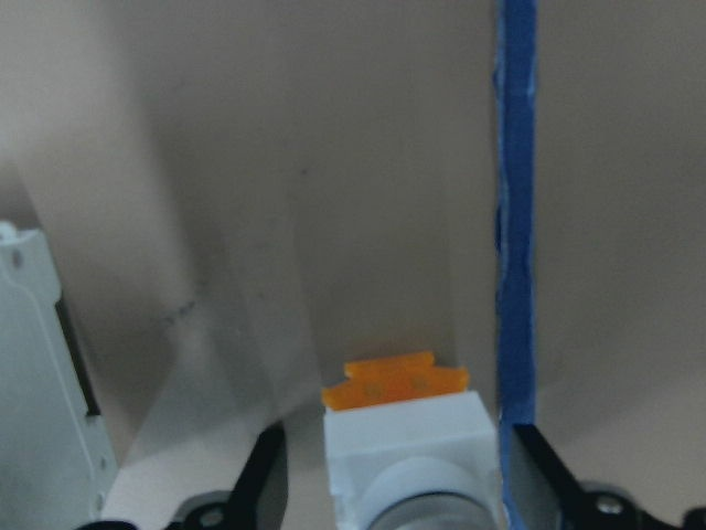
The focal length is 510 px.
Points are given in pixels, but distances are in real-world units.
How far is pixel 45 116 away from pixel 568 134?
0.116 meters

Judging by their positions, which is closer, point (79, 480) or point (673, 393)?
point (79, 480)

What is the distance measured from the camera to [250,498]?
0.376 ft

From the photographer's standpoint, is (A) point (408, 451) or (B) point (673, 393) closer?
(A) point (408, 451)

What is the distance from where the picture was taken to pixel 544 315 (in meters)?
0.137

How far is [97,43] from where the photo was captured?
0.339 ft

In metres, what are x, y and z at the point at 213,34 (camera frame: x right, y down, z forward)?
(-0.030, -0.047, 0.104)

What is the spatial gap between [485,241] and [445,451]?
0.168 feet

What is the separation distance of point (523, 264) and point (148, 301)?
95 mm

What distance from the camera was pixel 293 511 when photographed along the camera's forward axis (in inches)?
6.17

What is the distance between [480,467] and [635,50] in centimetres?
9.7

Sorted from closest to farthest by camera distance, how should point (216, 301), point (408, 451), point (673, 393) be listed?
point (408, 451) → point (216, 301) → point (673, 393)

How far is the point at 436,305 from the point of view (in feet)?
0.436

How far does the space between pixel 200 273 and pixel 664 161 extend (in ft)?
0.380

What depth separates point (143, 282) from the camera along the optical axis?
124 millimetres

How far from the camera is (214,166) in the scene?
0.115 metres

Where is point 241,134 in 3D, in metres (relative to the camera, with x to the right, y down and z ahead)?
(-0.026, -0.028, 0.112)

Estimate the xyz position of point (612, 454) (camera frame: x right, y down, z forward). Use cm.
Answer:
(7.9, 6.0, 15.9)

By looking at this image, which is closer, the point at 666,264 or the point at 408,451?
the point at 408,451

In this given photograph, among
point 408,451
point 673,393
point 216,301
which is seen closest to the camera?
point 408,451

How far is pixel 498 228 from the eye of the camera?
12.6 centimetres

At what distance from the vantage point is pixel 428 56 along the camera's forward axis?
0.110 meters

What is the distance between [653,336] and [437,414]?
2.86 inches
